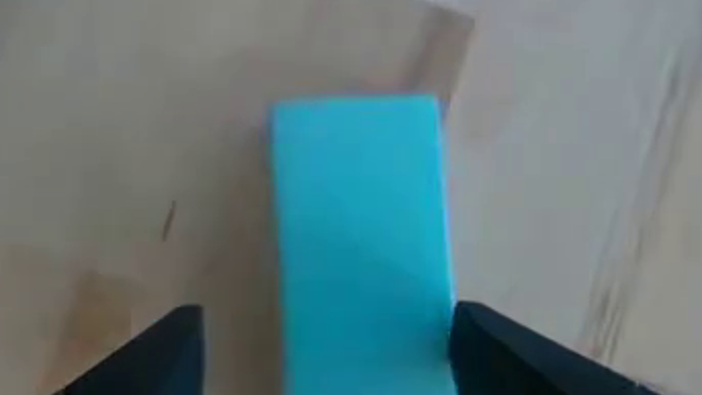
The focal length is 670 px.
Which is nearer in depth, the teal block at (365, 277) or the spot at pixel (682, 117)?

The teal block at (365, 277)

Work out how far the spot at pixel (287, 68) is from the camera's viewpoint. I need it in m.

0.127 meters

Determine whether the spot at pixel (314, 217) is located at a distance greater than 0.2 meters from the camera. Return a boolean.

False

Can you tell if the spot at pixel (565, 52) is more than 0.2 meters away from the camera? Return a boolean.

False

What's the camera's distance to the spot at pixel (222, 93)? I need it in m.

0.125 meters

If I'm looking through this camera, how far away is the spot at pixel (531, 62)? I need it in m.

0.133 meters

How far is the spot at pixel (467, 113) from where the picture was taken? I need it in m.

0.131 meters

